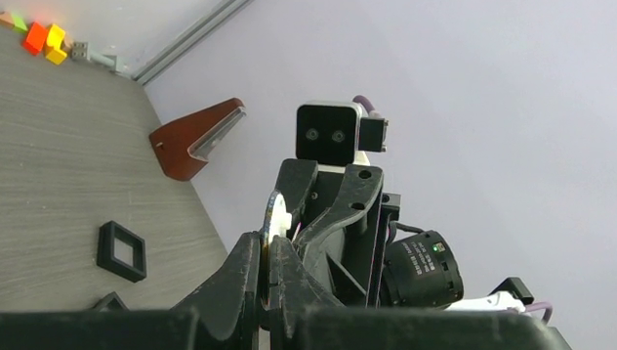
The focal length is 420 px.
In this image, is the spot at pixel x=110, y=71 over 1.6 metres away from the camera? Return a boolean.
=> False
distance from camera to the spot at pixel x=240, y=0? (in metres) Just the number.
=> 0.922
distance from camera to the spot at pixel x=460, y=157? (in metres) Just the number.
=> 0.808
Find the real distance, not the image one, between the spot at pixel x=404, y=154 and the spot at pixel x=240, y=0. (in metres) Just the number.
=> 0.485
